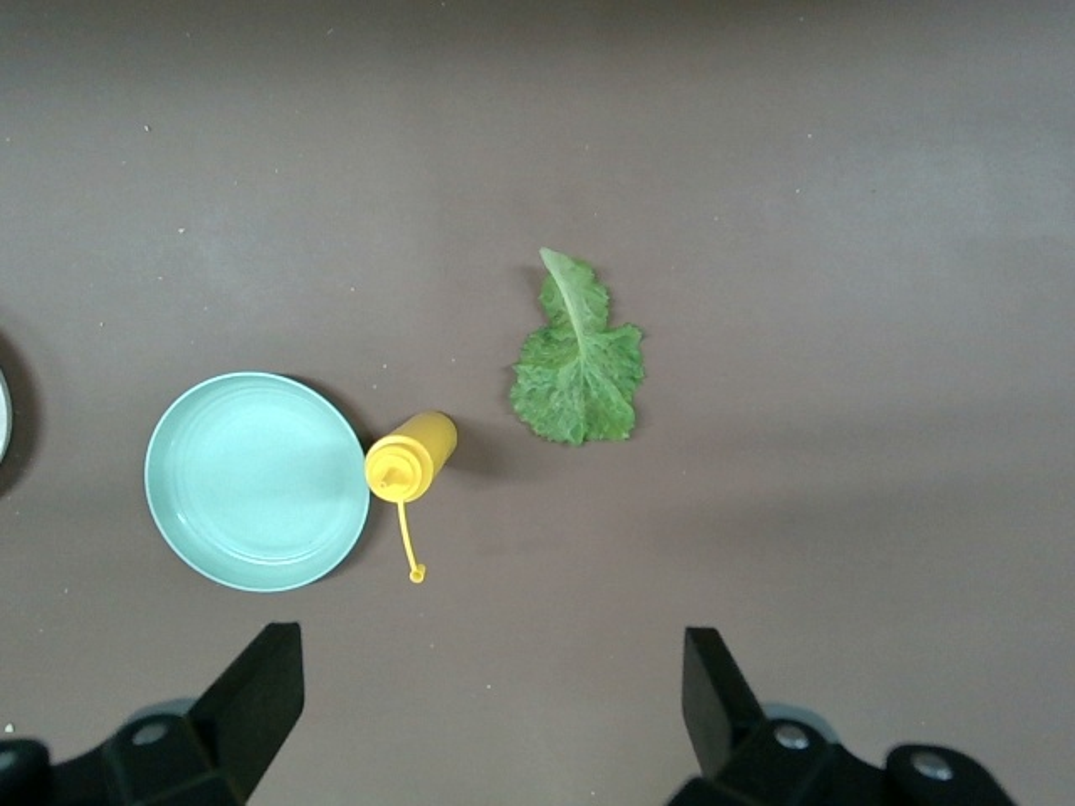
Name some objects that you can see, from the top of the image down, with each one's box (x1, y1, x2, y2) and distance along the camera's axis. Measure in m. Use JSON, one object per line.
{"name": "green lettuce leaf", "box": [509, 249, 645, 445], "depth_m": 0.560}
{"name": "turquoise plate", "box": [144, 373, 370, 591], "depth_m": 0.585}
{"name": "yellow squeeze bottle", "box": [364, 411, 457, 584], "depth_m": 0.429}

